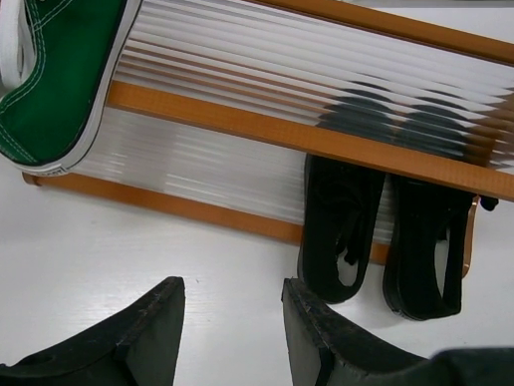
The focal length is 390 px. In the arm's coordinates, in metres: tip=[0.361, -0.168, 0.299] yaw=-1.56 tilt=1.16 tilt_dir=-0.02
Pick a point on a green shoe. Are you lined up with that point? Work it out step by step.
Green shoe: at (36, 102)
Where the gripper would land, going straight down: (221, 327)
Gap right in the image ~ -0.120 m
Gap up in the image ~ 0.122 m
Image right, in the arm's axes = (cos(yaw), sin(yaw)) = (cos(-1.56), sin(-1.56)) = (0.011, -1.000)
Image up, in the arm's axes = (-sin(yaw), cos(yaw)) = (1.000, 0.011)
Move = gap right * image right + gap up * image up = -0.120 * (0.011, -1.000) + 0.122 * (1.000, 0.011) = (0.121, 0.121) m
Target = tip + move = (0.361, -0.168) + (0.121, 0.121) = (0.482, -0.047) m
Distance to move = sqrt(0.121**2 + 0.121**2) = 0.171 m
Lined up (within 0.02 m)? 0.171 >= 0.02, so no
